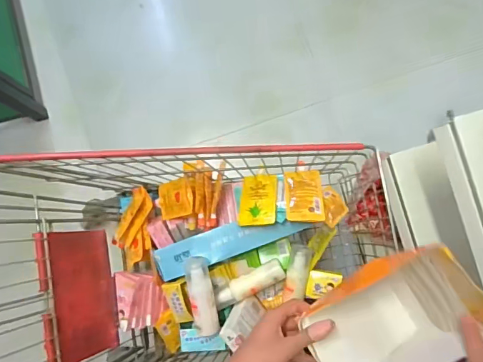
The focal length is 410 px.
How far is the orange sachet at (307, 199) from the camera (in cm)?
79.5
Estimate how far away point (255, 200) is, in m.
0.788
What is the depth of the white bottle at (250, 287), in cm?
82.8
